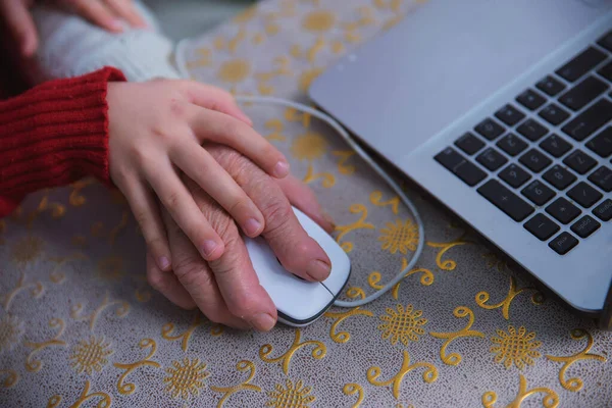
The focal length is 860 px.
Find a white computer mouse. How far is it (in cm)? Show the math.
Pixel: (293, 287)
Edges: (261, 238), (328, 307)
Apparent span = √((328 − 261)² + (307 − 238)²) = 96 px
Physical span ≈ 6.5 cm
Distance = focal length × physical span / apparent span = 860 × 6.5 / 96 = 58.2 cm
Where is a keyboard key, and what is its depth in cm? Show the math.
Pixel: (505, 200)
Edges: (482, 185), (527, 215)
Apparent span = √((527 − 482)² + (215 − 185)²) = 54 px
Physical span ≈ 3.6 cm
Distance = focal length × physical span / apparent span = 860 × 3.6 / 54 = 57.3 cm
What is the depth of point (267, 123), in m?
0.709
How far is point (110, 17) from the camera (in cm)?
76.2
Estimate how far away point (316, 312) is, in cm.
56.9
